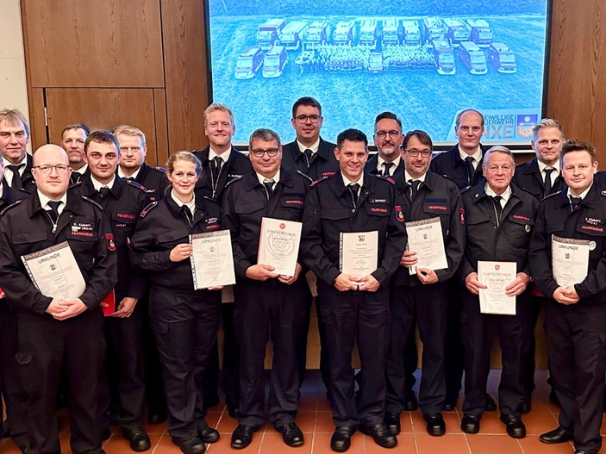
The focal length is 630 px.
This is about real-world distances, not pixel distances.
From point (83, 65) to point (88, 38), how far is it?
0.28 meters

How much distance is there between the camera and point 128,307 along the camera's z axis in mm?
3740

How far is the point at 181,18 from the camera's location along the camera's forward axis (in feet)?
21.5

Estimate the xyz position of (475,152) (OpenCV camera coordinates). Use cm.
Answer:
(129, -56, 463)

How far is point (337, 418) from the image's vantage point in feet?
13.0

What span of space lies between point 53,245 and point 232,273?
3.16 ft

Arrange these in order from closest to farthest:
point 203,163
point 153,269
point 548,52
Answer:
1. point 153,269
2. point 203,163
3. point 548,52

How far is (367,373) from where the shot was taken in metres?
3.87

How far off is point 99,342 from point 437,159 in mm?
2750

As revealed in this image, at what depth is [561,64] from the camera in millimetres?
6291

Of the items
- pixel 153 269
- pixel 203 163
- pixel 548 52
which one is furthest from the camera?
pixel 548 52

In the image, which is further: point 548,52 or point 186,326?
point 548,52

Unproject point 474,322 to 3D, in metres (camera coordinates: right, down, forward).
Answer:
(1.08, 0.60, 3.89)

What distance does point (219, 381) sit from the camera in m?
4.60

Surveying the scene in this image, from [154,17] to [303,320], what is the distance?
4.04 m

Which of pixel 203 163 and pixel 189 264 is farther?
pixel 203 163

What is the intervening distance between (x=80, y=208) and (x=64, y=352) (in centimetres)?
78

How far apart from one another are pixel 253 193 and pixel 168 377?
1.21 meters

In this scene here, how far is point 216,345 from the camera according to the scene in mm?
4264

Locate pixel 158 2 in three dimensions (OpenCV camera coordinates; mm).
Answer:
(-1459, -2285, 6520)

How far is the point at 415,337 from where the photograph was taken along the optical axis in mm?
4380

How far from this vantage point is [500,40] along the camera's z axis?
6.21m

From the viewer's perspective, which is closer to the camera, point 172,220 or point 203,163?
point 172,220
